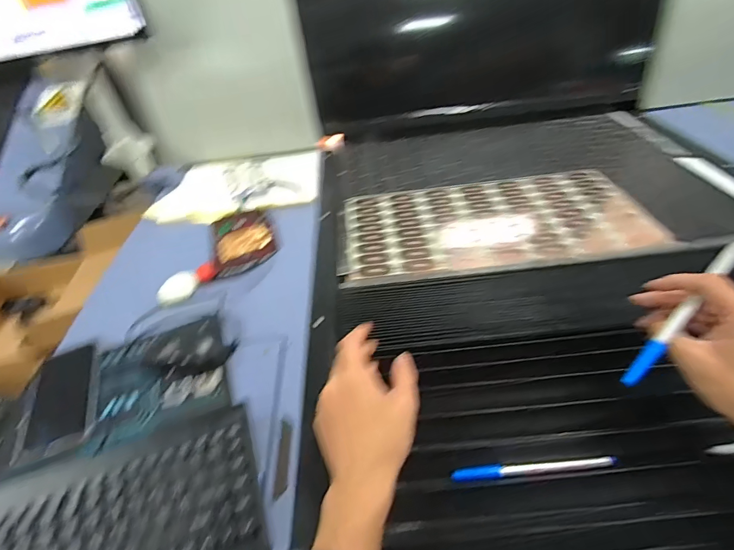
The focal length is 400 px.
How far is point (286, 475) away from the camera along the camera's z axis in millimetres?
395

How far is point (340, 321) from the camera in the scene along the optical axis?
54.9 centimetres

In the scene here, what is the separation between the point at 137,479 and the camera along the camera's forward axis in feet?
1.254

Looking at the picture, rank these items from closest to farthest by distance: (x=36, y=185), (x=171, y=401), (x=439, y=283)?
(x=171, y=401)
(x=439, y=283)
(x=36, y=185)

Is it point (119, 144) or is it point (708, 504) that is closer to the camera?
point (708, 504)

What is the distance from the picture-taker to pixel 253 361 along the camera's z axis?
512 mm

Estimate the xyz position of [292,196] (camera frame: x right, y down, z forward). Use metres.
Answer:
(-0.152, -0.161, 0.827)

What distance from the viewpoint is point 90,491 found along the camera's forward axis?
14.75 inches

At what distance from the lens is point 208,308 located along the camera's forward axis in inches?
23.66

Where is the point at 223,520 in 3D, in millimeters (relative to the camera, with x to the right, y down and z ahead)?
(-126, 216, 353)

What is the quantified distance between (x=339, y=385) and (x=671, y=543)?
1.040ft

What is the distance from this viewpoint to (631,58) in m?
1.434

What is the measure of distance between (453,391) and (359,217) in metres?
0.386

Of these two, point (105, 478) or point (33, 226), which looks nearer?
point (105, 478)

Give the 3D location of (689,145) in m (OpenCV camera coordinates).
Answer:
(0.649, -0.261, 0.810)

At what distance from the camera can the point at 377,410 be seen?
1.107 ft

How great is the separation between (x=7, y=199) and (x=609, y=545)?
175.7cm

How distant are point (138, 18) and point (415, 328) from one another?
2.511ft

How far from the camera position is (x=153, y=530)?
0.352m

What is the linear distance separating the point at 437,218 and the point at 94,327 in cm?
57.1

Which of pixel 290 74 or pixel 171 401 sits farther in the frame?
pixel 290 74

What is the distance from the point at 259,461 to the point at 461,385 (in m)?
0.239

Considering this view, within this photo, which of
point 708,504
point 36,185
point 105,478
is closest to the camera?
point 708,504
